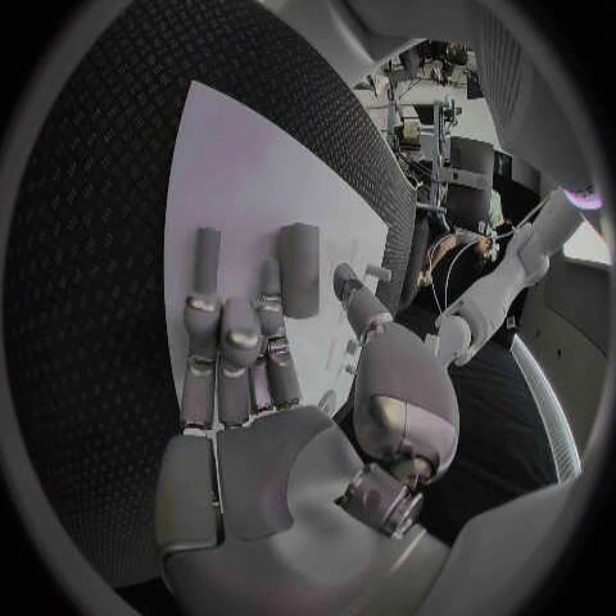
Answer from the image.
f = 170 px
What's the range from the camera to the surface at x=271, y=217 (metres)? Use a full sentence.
The distance from the camera to the surface at x=271, y=217 is 0.134 m.
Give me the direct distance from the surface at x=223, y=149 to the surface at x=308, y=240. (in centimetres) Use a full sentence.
Measured point to point, the surface at x=223, y=149 and the surface at x=308, y=240 are 8.3 cm apart.
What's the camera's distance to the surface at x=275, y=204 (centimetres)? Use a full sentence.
The distance between the lens and the surface at x=275, y=204 is 13.3 cm.
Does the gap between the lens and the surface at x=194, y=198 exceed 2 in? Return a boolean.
true
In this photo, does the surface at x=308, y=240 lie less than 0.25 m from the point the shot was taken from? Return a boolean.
true
